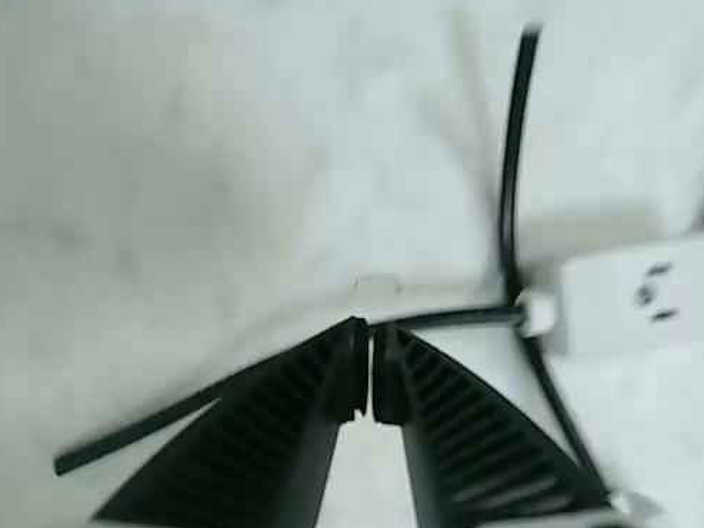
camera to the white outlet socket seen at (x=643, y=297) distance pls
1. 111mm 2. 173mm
2
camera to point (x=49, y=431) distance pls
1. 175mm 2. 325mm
1
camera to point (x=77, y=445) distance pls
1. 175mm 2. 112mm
1
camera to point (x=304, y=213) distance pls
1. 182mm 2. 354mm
1
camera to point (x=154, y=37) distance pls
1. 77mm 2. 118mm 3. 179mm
3
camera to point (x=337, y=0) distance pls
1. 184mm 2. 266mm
1
